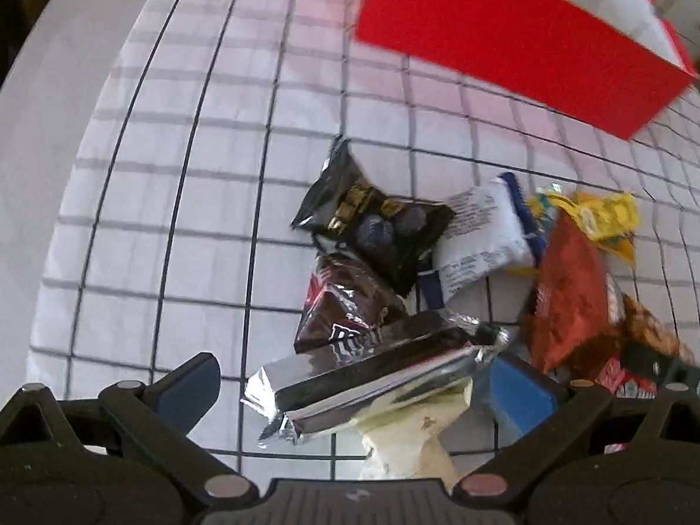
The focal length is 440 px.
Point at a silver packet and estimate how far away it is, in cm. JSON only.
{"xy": [324, 389], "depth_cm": 17.9}
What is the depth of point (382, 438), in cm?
17.5
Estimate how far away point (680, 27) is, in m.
0.77
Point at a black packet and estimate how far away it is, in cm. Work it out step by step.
Position in the image: (389, 233)
Opposite edges: (316, 182), (427, 251)
Span in the image = √((427 - 316)² + (251 - 182)²) = 131 px
Physical span ≈ 6.9 cm
Depth = focal length · physical span / span in the image = 440 · 6.9 / 131 = 23.2 cm
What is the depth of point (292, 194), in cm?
24.6
